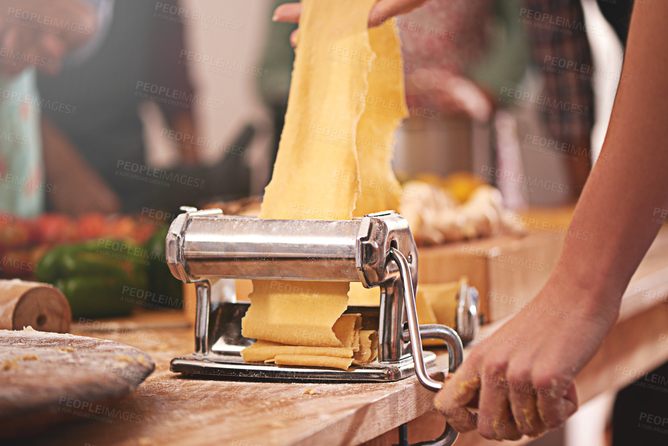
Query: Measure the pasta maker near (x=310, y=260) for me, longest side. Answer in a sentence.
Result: The longest measurement of the pasta maker near (x=310, y=260) is around 226 millimeters.
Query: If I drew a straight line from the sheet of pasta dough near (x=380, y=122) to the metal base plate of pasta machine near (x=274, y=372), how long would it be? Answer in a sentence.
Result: Measured point to point, the sheet of pasta dough near (x=380, y=122) and the metal base plate of pasta machine near (x=274, y=372) are 222 millimeters apart.
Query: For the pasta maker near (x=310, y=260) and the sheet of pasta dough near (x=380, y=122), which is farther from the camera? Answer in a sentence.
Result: Of the pasta maker near (x=310, y=260) and the sheet of pasta dough near (x=380, y=122), the more distant from the viewpoint is the sheet of pasta dough.
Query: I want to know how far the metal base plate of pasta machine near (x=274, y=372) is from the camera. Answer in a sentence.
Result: The metal base plate of pasta machine near (x=274, y=372) is at a depth of 629 millimeters.
